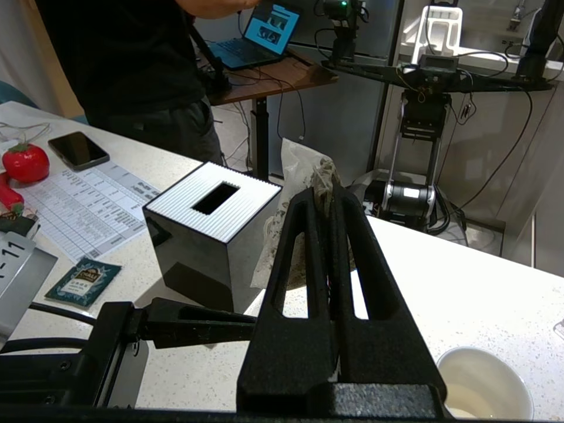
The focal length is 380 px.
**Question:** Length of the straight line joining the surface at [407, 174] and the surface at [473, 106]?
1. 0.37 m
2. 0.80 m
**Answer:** 1

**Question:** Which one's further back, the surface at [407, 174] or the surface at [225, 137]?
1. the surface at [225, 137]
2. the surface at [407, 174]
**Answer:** 1

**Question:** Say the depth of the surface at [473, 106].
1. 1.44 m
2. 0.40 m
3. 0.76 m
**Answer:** 1

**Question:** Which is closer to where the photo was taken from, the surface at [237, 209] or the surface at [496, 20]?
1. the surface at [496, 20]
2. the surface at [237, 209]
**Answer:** 2

